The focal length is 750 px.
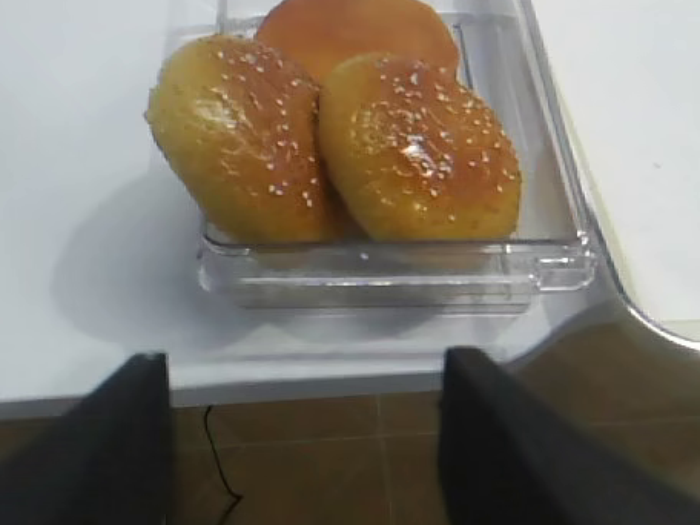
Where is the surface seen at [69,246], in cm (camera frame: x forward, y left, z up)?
(30.6, 11.7, 0.7)

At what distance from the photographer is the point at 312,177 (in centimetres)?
26.1

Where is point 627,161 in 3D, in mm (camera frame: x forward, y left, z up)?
(341, -121, 44)

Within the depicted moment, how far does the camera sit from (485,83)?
0.366 metres

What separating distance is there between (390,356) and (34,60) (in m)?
0.234

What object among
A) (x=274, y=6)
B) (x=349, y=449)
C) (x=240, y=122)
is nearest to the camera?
(x=240, y=122)

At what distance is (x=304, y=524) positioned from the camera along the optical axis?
1044mm

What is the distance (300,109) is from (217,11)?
138 millimetres

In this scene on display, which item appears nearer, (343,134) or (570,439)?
(570,439)

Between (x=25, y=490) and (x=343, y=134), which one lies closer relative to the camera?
(x=25, y=490)

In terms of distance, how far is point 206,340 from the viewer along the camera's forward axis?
0.285 metres

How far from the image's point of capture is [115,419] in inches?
3.57

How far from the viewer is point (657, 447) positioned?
1.115m

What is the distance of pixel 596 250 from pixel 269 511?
888mm

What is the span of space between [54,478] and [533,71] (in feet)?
1.029

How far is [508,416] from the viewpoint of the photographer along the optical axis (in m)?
0.094

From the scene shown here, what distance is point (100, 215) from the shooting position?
0.315 meters
